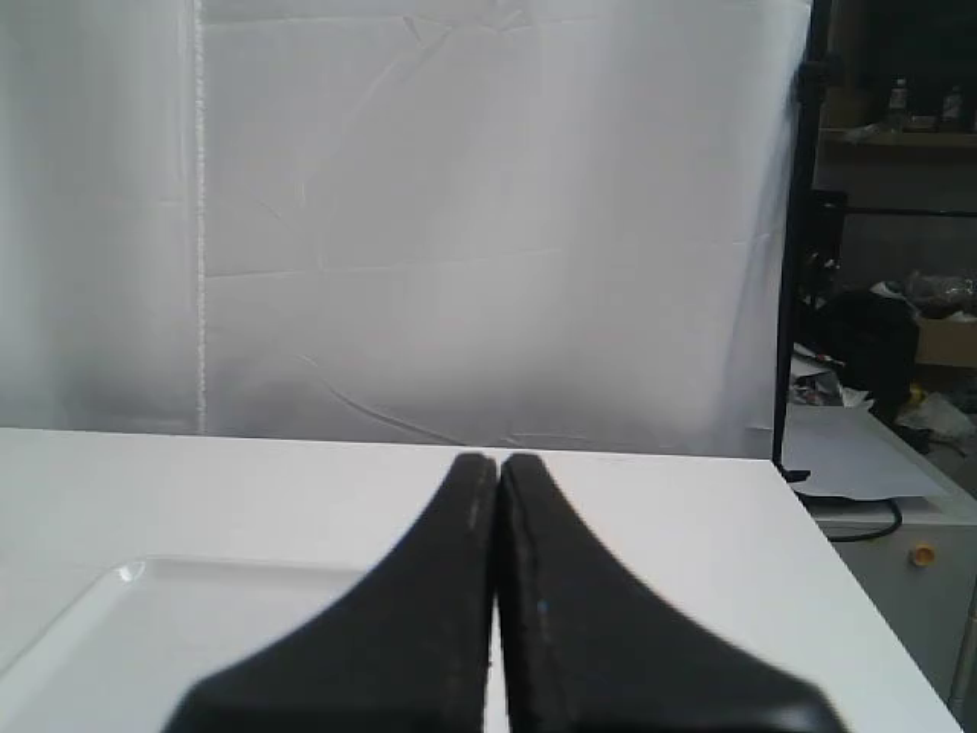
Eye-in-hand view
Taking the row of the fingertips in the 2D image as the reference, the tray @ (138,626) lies below it.
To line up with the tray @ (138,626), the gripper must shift left.
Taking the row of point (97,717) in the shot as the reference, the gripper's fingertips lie above it.
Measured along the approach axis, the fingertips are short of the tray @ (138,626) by 0.280 m.
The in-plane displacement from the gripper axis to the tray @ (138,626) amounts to 0.214 m to the left and 0.258 m down.
